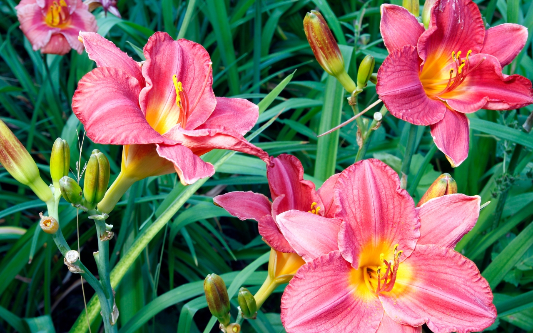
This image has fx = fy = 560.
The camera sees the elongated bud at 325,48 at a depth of 374 mm.
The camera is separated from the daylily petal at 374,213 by 296 mm.
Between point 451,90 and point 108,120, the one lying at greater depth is point 451,90.
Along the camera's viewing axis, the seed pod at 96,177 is 283 mm out.
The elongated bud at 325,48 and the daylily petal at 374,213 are 131 mm apart.
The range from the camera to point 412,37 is 359 mm.
